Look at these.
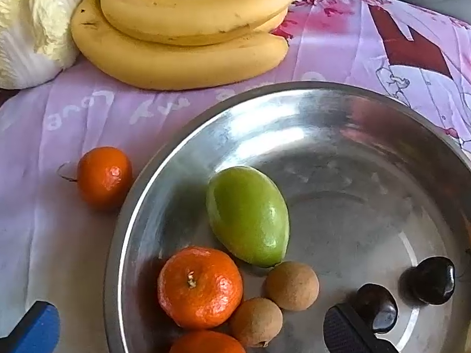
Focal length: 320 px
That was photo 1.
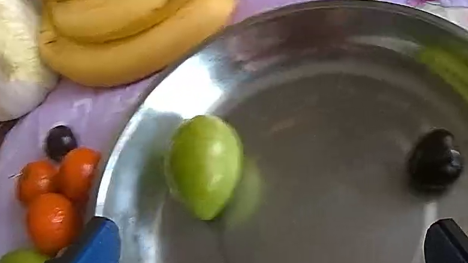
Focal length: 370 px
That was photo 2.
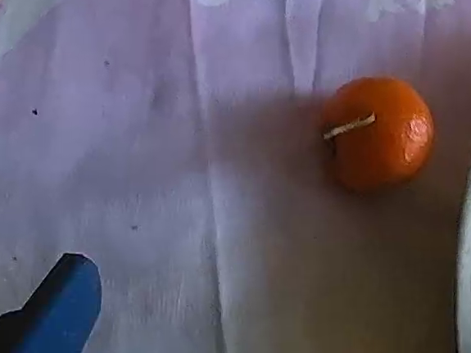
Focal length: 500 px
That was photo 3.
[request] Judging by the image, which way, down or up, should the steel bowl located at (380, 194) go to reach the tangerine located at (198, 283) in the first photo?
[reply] down
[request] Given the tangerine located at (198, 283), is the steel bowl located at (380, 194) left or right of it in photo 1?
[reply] right
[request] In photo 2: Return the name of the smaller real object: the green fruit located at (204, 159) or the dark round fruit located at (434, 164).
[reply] the dark round fruit
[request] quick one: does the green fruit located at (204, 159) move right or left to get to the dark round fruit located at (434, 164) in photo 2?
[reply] right
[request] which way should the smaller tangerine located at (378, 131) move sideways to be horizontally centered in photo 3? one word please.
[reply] left
